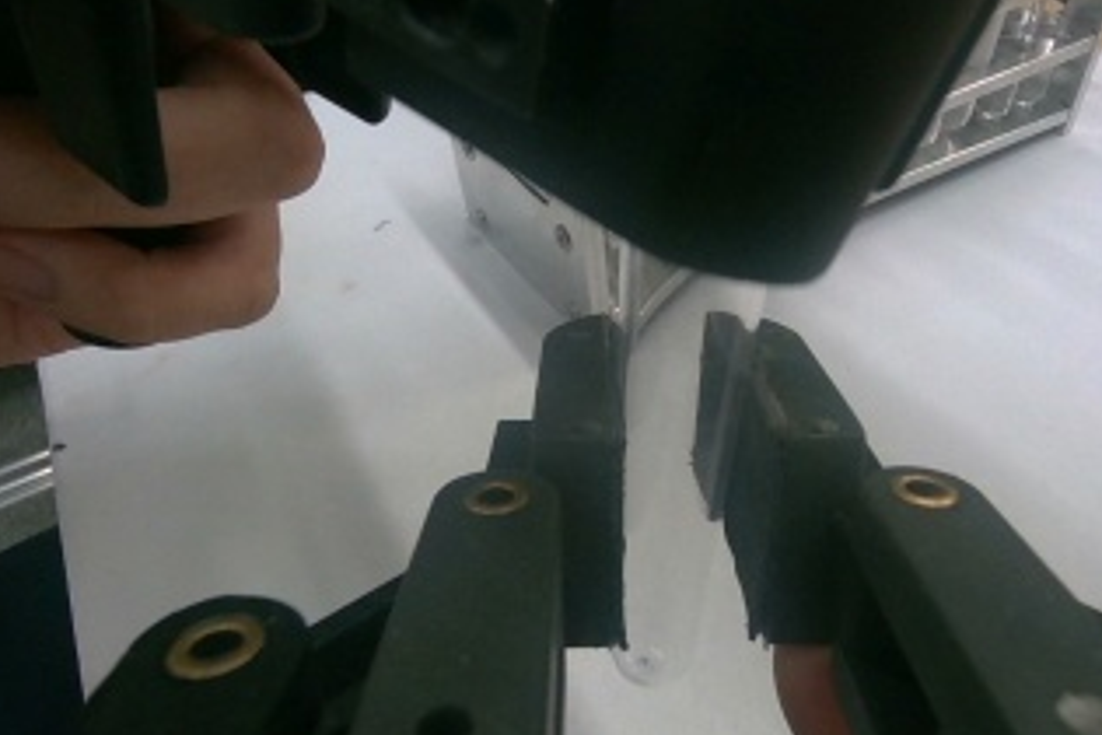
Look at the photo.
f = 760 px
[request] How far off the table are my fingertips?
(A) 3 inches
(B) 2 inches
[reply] A
